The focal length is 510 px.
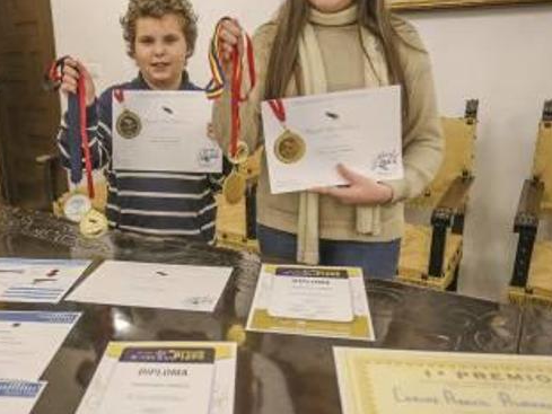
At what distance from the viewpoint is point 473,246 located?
2.56 metres

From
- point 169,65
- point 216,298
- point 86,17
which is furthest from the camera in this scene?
point 86,17

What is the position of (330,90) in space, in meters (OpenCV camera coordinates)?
(0.12, -0.27, 1.19)

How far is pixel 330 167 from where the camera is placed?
1132 mm

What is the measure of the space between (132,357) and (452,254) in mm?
1614

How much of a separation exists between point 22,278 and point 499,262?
2207mm

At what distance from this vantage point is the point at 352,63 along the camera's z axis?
1212mm

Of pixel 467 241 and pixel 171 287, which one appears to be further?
pixel 467 241

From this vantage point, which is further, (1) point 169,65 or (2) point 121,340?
(1) point 169,65

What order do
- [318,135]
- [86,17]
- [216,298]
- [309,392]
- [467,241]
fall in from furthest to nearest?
[86,17] > [467,241] > [318,135] > [216,298] > [309,392]

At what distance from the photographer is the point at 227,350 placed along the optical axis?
733 mm

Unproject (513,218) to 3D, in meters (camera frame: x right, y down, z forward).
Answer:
(1.06, 0.05, 2.46)

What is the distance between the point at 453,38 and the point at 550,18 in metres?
0.36

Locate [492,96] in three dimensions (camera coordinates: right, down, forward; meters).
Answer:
(0.93, -0.48, 2.34)

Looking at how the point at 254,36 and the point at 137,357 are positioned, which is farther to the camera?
the point at 254,36

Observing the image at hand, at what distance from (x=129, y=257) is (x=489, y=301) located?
0.68 metres

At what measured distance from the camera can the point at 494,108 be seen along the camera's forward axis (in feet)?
7.72

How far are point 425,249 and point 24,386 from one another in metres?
1.71

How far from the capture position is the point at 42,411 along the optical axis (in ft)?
1.96

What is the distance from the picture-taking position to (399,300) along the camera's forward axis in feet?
2.94

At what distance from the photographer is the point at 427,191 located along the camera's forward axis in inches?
93.6

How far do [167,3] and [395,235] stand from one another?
0.82 meters

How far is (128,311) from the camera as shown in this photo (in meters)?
0.84
